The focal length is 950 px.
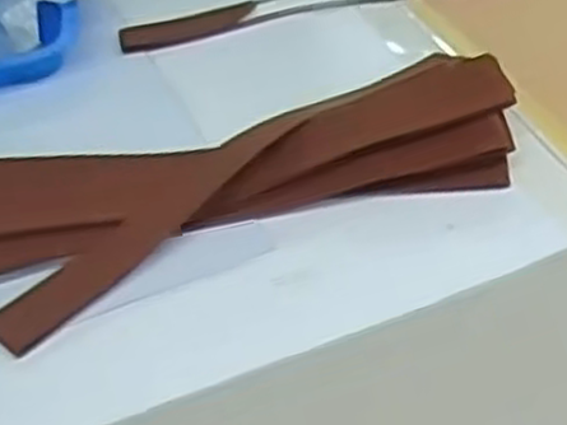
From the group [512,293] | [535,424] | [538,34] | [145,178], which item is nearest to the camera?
[535,424]

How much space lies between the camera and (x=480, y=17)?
28.54 inches

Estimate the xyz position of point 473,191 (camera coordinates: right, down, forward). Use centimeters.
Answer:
(11.2, -1.2, 55.2)

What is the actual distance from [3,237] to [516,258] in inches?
11.48

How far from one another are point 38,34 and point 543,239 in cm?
45.5

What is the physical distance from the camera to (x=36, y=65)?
74.6cm

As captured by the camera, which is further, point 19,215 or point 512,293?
point 19,215

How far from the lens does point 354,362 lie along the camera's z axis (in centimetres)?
46.4

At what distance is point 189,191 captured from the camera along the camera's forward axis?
57.6 centimetres

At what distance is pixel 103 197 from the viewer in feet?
1.895

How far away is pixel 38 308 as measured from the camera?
0.536 m

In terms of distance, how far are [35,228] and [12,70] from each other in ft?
0.721

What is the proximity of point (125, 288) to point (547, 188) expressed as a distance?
24.8 centimetres

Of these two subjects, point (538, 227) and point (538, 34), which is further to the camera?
point (538, 34)

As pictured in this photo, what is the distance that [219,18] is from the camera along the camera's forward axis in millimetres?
776

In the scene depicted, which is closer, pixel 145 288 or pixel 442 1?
pixel 145 288

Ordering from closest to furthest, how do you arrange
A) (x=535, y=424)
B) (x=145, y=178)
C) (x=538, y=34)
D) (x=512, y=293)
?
(x=535, y=424) → (x=512, y=293) → (x=145, y=178) → (x=538, y=34)

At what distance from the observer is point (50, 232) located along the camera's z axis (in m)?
0.565

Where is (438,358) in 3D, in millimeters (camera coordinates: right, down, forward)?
(75, 70, 452)

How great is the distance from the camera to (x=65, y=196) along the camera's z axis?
580 mm

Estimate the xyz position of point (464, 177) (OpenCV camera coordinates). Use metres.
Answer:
(0.109, -0.021, 0.562)

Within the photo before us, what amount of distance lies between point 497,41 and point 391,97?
0.161m

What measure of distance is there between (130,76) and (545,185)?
34.4cm
